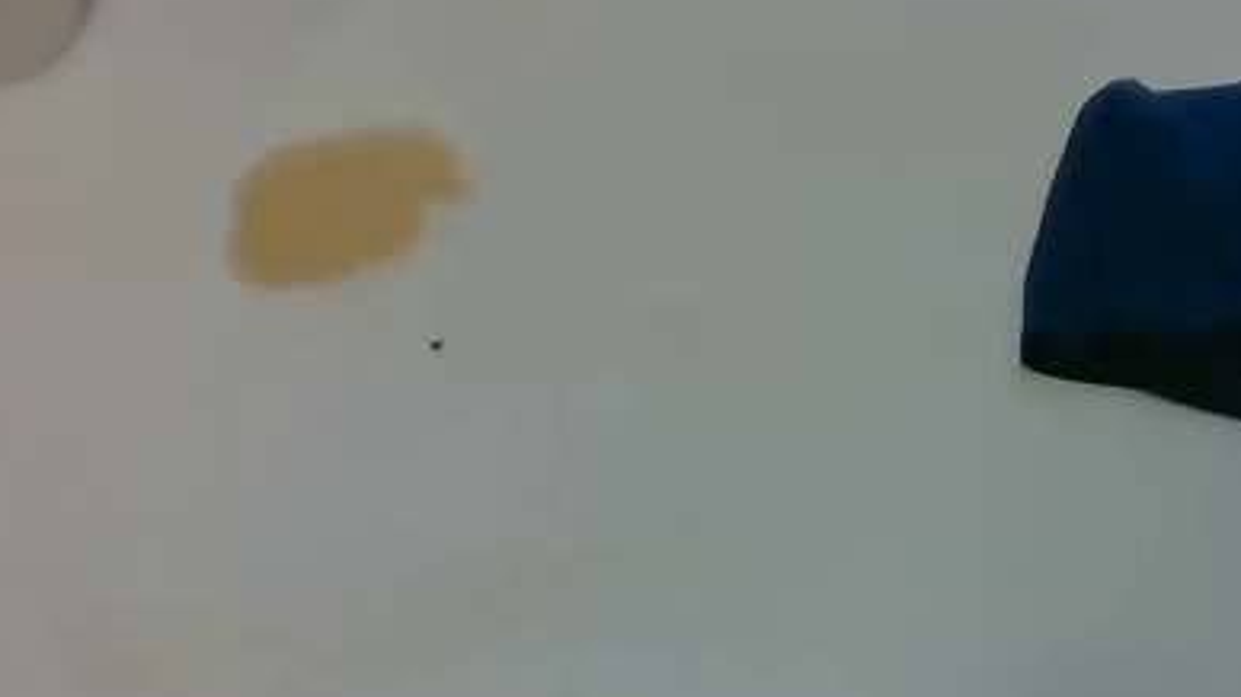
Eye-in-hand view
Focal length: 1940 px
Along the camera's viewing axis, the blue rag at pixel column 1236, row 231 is 60 cm out.
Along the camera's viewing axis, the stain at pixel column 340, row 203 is 62 cm out.
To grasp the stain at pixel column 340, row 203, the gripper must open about 7 cm.
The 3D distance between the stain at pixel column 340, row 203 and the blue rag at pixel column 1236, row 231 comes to 28 cm.
